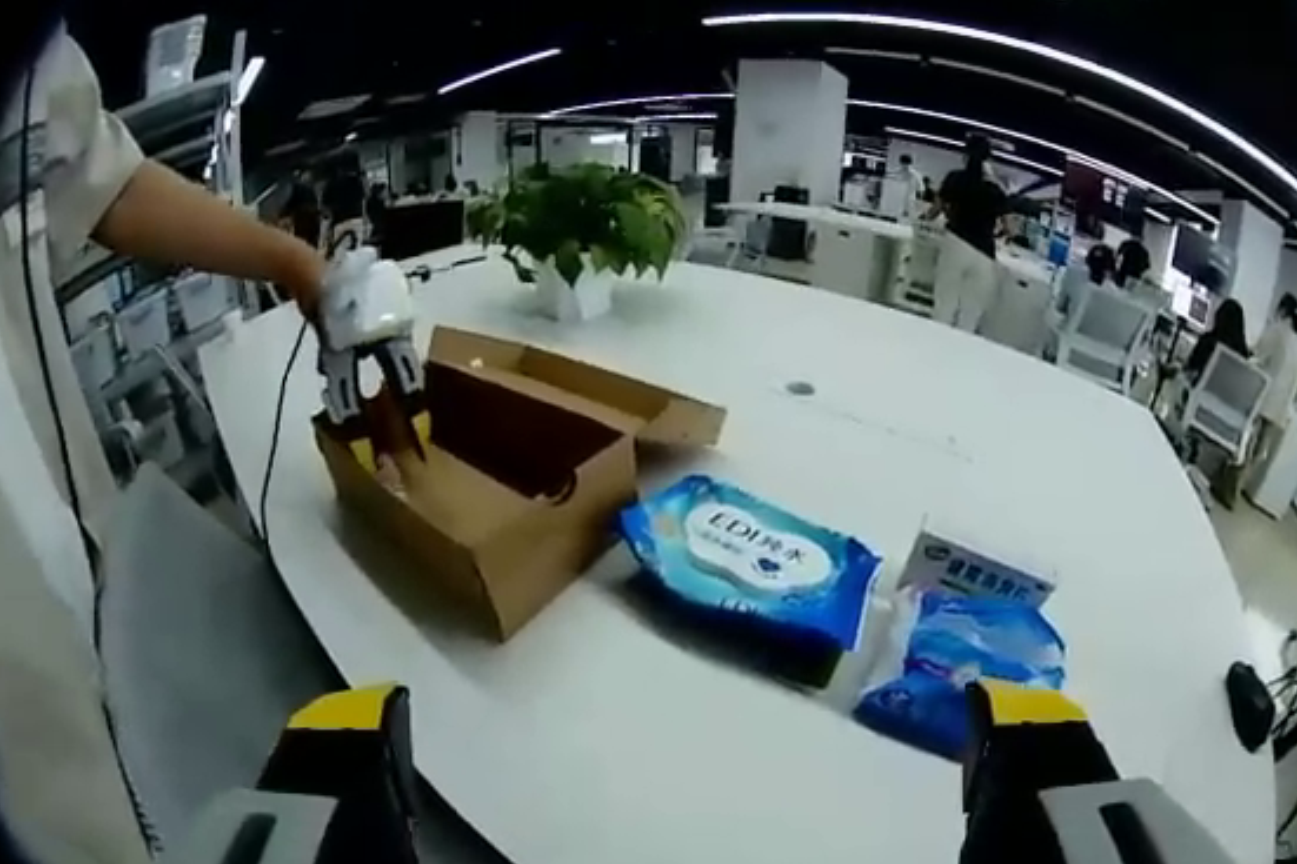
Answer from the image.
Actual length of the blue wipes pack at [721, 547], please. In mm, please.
Probably 177mm.
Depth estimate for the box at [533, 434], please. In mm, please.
Depth: 428mm.
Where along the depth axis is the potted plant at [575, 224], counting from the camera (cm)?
That's 71.6cm.
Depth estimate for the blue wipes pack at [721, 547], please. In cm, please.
Estimated at 33.8cm.
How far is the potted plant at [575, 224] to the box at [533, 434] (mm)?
About 468mm, straight-line.
